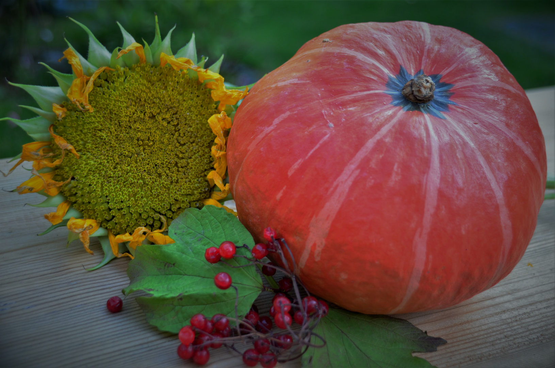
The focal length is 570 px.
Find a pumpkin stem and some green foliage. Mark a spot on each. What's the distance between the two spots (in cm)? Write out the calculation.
Pumpkin stem: pixel (419, 89), depth ≈ 38.6 cm
Green foliage: pixel (192, 271), depth ≈ 39.6 cm
Difference in the image plane ≈ 20.0 cm
Depth difference = 39.6 - 38.6 = 1.0 cm
Straight-line distance = √(difference in the image plane² + depth difference²) = √(20.0² + 1.0²) = 20.0 cm
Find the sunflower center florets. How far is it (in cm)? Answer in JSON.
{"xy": [138, 147], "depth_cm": 44.1}
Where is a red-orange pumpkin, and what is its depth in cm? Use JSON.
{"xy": [392, 166], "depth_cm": 36.5}
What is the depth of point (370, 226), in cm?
36.1
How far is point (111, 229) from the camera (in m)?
0.447
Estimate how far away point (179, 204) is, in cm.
45.0
